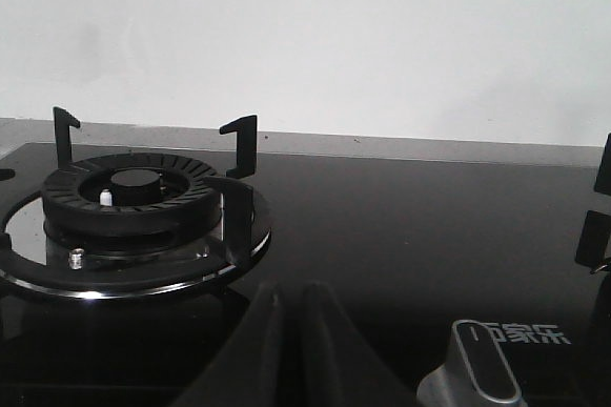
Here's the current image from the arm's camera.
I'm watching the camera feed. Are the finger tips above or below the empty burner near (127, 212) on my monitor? below
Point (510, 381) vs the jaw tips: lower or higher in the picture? lower
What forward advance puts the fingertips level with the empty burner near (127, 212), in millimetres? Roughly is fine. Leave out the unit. 172
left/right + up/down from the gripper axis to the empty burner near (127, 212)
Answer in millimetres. 92 to the left, then 53 down
